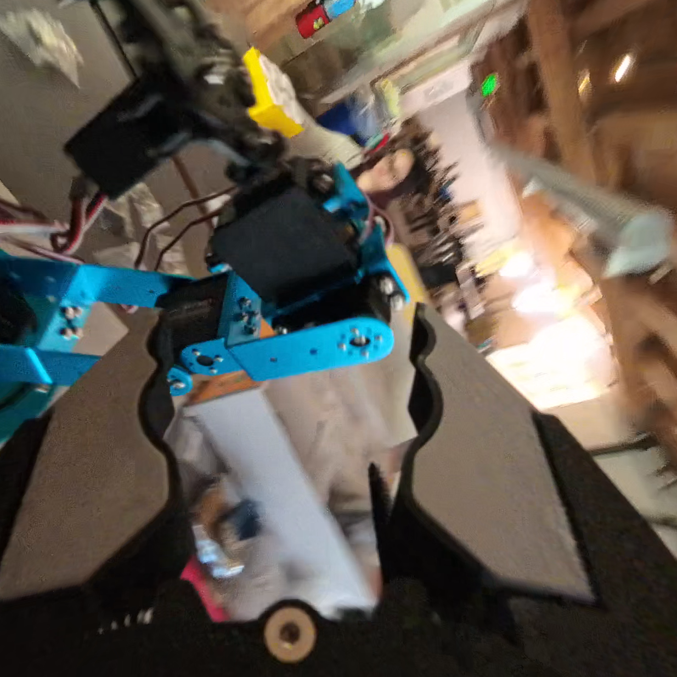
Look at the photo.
Estimate how far from the lens the point at <174, 110> is. Give it in cm.
Answer: 11.1 centimeters
Let me know the depth of the point at <253, 496>. Give it in cm.
Answer: 49.3 centimeters
which is deeper the point at <627, 638> or the point at <142, 361>
Answer: the point at <142, 361>
